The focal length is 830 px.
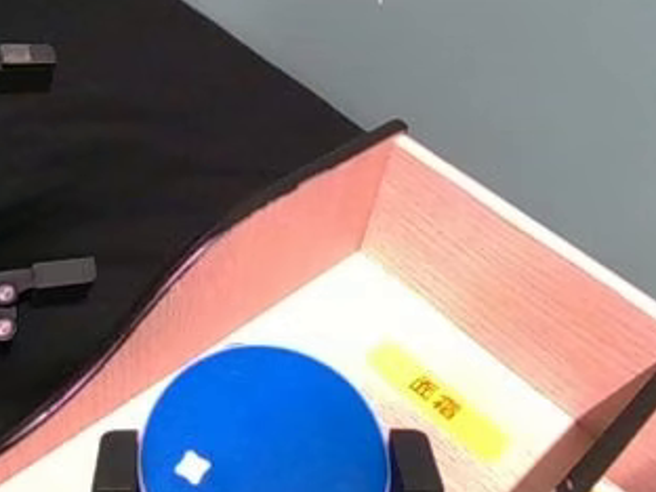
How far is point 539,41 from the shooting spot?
413 millimetres

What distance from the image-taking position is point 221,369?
6.40 inches

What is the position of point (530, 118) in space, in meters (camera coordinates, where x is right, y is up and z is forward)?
(0.102, 0.066, 0.435)

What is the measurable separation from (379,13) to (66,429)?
322mm

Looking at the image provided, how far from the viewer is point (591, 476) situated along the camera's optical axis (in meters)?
0.20

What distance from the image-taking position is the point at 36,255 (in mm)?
393

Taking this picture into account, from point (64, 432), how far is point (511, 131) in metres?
0.30

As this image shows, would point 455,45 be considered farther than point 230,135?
No

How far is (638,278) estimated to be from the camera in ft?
1.42

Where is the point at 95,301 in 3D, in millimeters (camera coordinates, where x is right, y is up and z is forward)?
(-110, -26, 382)

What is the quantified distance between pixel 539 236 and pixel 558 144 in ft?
0.62

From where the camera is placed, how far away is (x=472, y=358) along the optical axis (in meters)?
0.29

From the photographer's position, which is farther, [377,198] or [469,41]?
[469,41]

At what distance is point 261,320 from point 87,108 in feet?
0.85

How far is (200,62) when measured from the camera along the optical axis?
53.4cm

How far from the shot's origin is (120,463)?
0.15m

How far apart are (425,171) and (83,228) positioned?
0.690 feet

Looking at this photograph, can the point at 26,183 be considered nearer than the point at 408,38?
Yes

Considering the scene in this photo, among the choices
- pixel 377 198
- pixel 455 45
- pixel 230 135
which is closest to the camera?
pixel 377 198

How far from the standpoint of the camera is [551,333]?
0.27 meters

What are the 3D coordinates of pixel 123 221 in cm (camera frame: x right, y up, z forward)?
(-10.7, 1.3, 42.2)

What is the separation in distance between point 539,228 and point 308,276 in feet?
0.26

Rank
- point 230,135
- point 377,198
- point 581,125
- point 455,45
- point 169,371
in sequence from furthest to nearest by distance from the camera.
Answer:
point 230,135
point 455,45
point 581,125
point 377,198
point 169,371
